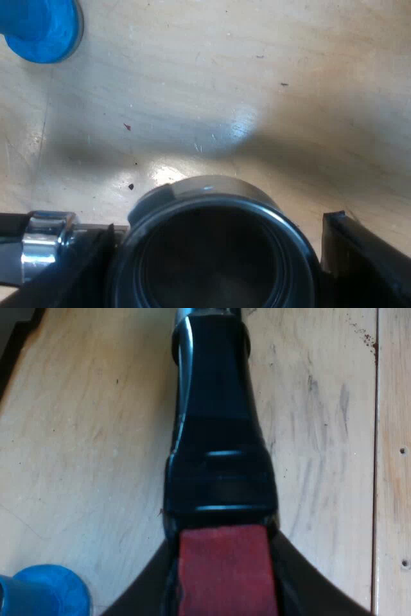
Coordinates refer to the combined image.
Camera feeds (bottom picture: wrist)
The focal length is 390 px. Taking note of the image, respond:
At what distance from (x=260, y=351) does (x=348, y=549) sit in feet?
0.487

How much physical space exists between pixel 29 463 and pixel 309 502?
7.00 inches

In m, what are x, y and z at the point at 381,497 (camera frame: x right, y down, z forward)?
(0.102, 0.015, 0.234)

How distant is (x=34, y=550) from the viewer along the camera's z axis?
0.228 meters

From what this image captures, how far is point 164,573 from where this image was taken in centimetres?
8.9

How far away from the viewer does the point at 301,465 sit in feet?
0.799

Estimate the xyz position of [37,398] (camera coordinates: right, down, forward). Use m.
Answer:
(-0.119, -0.051, 0.270)

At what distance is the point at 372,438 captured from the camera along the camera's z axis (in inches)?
9.81

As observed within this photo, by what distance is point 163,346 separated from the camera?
0.284 meters

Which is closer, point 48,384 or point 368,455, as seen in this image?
point 368,455

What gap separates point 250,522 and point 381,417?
201 millimetres

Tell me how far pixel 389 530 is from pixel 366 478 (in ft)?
0.111

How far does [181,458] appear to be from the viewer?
0.306 ft

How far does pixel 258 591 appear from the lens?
0.078 m

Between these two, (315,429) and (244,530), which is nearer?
(244,530)

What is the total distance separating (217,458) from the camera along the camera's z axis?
93 mm

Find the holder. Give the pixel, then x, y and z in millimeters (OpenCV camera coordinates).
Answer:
(217,423), at (2, -12, 100)

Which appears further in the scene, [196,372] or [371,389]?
[371,389]
